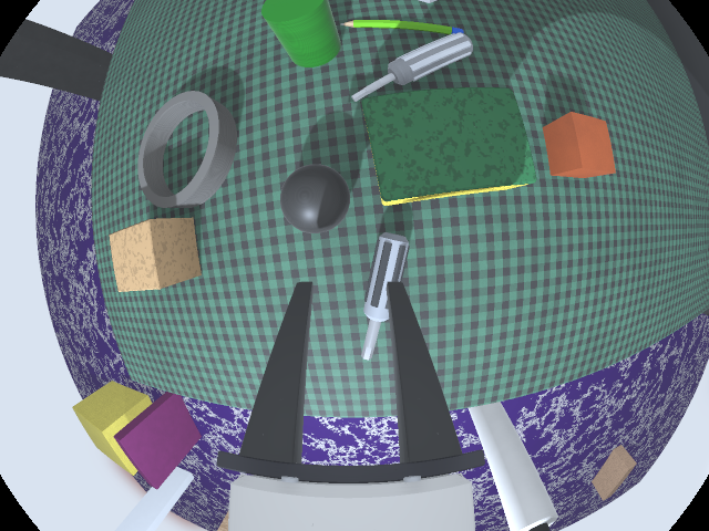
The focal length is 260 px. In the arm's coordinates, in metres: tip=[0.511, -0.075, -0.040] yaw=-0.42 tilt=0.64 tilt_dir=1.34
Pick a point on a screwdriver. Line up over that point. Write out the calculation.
Screwdriver: pixel (381, 273)
Spot straight below the gripper: (359, 267)
Offset right in the picture ≈ 0.014 m
Offset up in the picture ≈ 0.000 m
Picture right, in the arm's axes = (cos(yaw), sin(yaw)) = (cos(-0.42), sin(-0.42)) = (0.913, -0.408)
Picture up, in the arm's axes = (-sin(yaw), cos(yaw)) = (0.408, 0.913)
Move = offset right × picture right + offset up × picture up = 0.014 × (0.913, -0.408) + 0.000 × (0.408, 0.913) = (0.013, -0.006) m
Goal = tip + move = (0.511, -0.075) + (0.013, -0.006) = (0.524, -0.081) m
Distance to move = √(0.013² + (-0.006)²) = 0.014 m
Lined up to begin with (within 0.02 m)? 0.014 < 0.02, so yes
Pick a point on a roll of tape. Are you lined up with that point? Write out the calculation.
Roll of tape: pixel (213, 160)
Spot straight below the gripper: (359, 267)
Offset right in the picture ≈ -0.095 m
Offset up in the picture ≈ 0.073 m
Picture right, in the arm's axes = (cos(yaw), sin(yaw)) = (cos(-0.42), sin(-0.42)) = (0.913, -0.408)
Picture up, in the arm's axes = (-sin(yaw), cos(yaw)) = (0.408, 0.913)
Move = offset right × picture right + offset up × picture up = -0.095 × (0.913, -0.408) + 0.073 × (0.408, 0.913) = (-0.057, 0.105) m
Goal = tip + move = (0.511, -0.075) + (-0.057, 0.105) = (0.454, 0.030) m
Distance to move = √((-0.057)² + 0.105²) = 0.119 m
Lined up (within 0.02 m)? 0.119 ≥ 0.02, so no
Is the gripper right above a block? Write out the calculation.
Block: pixel (578, 146)
Spot straight below the gripper: (359, 267)
Offset right in the picture ≈ 0.136 m
Offset up in the picture ≈ 0.084 m
Picture right, in the arm's axes = (cos(yaw), sin(yaw)) = (cos(-0.42), sin(-0.42)) = (0.913, -0.408)
Picture up, in the arm's axes = (-sin(yaw), cos(yaw)) = (0.408, 0.913)
Move = offset right × picture right + offset up × picture up = 0.136 × (0.913, -0.408) + 0.084 × (0.408, 0.913) = (0.158, 0.021) m
Goal = tip + move = (0.511, -0.075) + (0.158, 0.021) = (0.669, -0.054) m
Distance to move = √(0.158² + 0.021²) = 0.159 m
Lined up (within 0.02 m)? 0.159 ≥ 0.02, so no
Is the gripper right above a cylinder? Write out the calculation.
Cylinder: pixel (304, 30)
Spot straight below the gripper: (359, 267)
Offset right in the picture ≈ -0.028 m
Offset up in the picture ≈ 0.146 m
Picture right, in the arm's axes = (cos(yaw), sin(yaw)) = (cos(-0.42), sin(-0.42)) = (0.913, -0.408)
Picture up, in the arm's axes = (-sin(yaw), cos(yaw)) = (0.408, 0.913)
Move = offset right × picture right + offset up × picture up = -0.028 × (0.913, -0.408) + 0.146 × (0.408, 0.913) = (0.034, 0.145) m
Goal = tip + move = (0.511, -0.075) + (0.034, 0.145) = (0.545, 0.070) m
Distance to move = √(0.034² + 0.145²) = 0.149 m
Lined up (within 0.02 m)? 0.149 ≥ 0.02, so no
